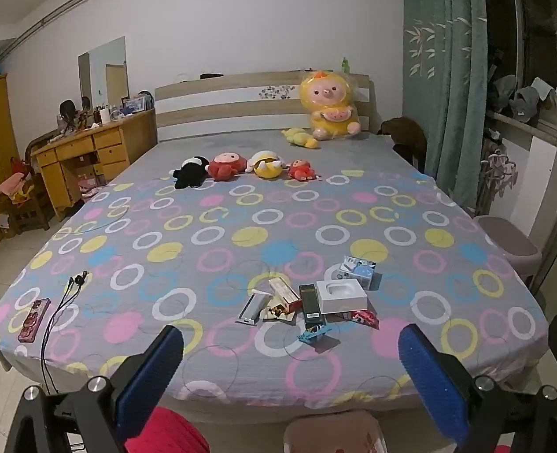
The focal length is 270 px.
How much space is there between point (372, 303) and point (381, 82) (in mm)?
2018

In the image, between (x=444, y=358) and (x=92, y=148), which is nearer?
(x=444, y=358)

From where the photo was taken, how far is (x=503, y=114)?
38.04 inches

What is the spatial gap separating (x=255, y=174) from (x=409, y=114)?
1.424m

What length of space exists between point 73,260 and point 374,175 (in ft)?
4.344

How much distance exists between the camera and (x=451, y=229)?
0.798m

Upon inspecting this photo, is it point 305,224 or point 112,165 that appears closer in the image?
point 305,224

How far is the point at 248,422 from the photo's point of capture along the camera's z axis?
1.663ft

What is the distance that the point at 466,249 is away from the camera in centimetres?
69.9

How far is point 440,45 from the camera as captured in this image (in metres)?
1.124

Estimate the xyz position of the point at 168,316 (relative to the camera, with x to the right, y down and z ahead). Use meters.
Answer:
(-0.250, 0.198, 0.551)

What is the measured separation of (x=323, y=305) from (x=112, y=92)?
4914 mm

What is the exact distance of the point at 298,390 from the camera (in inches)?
15.92

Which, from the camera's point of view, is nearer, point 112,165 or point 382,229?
point 382,229

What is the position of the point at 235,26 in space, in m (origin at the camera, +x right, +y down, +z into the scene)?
(-0.360, -1.617, 1.724)

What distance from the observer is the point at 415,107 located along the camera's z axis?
5.676 ft

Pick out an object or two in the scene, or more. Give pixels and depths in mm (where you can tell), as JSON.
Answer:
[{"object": "bed", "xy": [213, 202], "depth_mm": 1043}, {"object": "blue-and-white carton", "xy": [356, 270], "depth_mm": 607}, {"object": "red wrapper", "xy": [366, 318], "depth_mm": 503}, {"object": "silver wrapper", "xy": [253, 306], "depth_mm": 573}, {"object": "white box", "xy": [343, 295], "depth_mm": 523}, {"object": "pink case", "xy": [32, 314]}]

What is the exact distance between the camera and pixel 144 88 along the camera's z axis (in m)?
1.956
